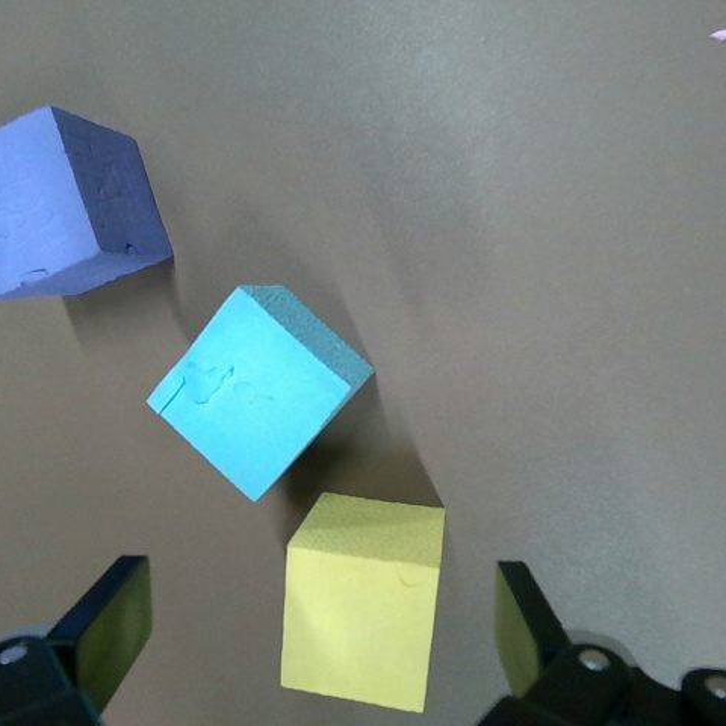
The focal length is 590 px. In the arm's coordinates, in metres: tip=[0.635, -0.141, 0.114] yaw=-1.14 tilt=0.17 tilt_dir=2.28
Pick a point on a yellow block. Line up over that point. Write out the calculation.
Yellow block: pixel (363, 555)
Spot straight below the gripper: (379, 465)
Error right in the image ≈ 0.001 m
Error up in the image ≈ -0.018 m
Image right, in the arm's axes = (cos(yaw), sin(yaw)) = (cos(-1.14), sin(-1.14)) = (0.418, -0.909)
Image up, in the arm's axes = (-sin(yaw), cos(yaw)) = (0.909, 0.418)
Move = error right × image right + error up × image up = 0.001 × (0.418, -0.909) + (-0.018) × (0.909, 0.418) = (-0.016, -0.008) m
Goal = tip + move = (0.635, -0.141) + (-0.016, -0.008) = (0.619, -0.149) m
Length of the move = √((-0.016)² + (-0.008)²) = 0.018 m
Lined up before moving (within 0.02 m)? 0.018 < 0.02, so yes
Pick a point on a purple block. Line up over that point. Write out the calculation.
Purple block: pixel (47, 192)
Spot straight below the gripper: (379, 465)
Error right in the image ≈ -0.121 m
Error up in the image ≈ 0.124 m
Image right, in the arm's axes = (cos(yaw), sin(yaw)) = (cos(-1.14), sin(-1.14)) = (0.418, -0.909)
Image up, in the arm's axes = (-sin(yaw), cos(yaw)) = (0.909, 0.418)
Move = error right × image right + error up × image up = -0.121 × (0.418, -0.909) + 0.124 × (0.909, 0.418) = (0.062, 0.162) m
Goal = tip + move = (0.635, -0.141) + (0.062, 0.162) = (0.697, 0.021) m
Length of the move = √(0.062² + 0.162²) = 0.173 m
Lined up before moving (within 0.02 m)? 0.173 ≥ 0.02, so no
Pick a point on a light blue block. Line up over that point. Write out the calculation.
Light blue block: pixel (266, 377)
Spot straight below the gripper: (379, 465)
Error right in the image ≈ -0.034 m
Error up in the image ≈ 0.052 m
Image right, in the arm's axes = (cos(yaw), sin(yaw)) = (cos(-1.14), sin(-1.14)) = (0.418, -0.909)
Image up, in the arm's axes = (-sin(yaw), cos(yaw)) = (0.909, 0.418)
Move = error right × image right + error up × image up = -0.034 × (0.418, -0.909) + 0.052 × (0.909, 0.418) = (0.033, 0.053) m
Goal = tip + move = (0.635, -0.141) + (0.033, 0.053) = (0.668, -0.088) m
Length of the move = √(0.033² + 0.053²) = 0.062 m
Lined up before moving (within 0.02 m)? 0.062 ≥ 0.02, so no
